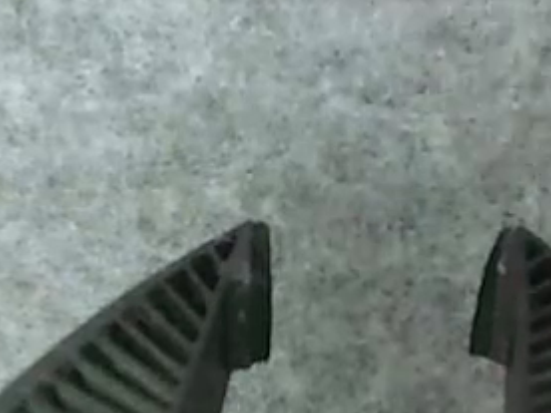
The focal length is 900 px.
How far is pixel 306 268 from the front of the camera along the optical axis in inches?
5.46

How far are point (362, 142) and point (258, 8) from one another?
26mm

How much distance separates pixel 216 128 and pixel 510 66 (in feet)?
0.151

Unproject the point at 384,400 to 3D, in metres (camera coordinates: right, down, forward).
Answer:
(0.016, 0.028, 0.139)

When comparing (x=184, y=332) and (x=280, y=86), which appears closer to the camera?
(x=184, y=332)

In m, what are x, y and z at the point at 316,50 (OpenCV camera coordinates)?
(0.006, -0.024, 0.138)

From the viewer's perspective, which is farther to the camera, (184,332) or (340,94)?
(340,94)

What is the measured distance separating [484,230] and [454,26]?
0.031 meters

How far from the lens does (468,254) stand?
0.451ft

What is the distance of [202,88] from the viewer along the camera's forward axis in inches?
5.46

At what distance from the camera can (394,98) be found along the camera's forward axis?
13.8 cm

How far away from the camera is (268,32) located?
138 mm

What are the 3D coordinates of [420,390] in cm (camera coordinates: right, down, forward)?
(2.2, 2.7, 13.8)

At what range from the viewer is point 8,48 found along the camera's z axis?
0.458ft

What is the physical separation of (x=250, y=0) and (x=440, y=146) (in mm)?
37

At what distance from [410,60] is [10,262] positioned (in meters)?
0.068

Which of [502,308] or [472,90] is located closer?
[502,308]

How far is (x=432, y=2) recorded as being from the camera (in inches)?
5.40

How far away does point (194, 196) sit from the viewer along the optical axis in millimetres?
139

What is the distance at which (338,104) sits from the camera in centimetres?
13.8
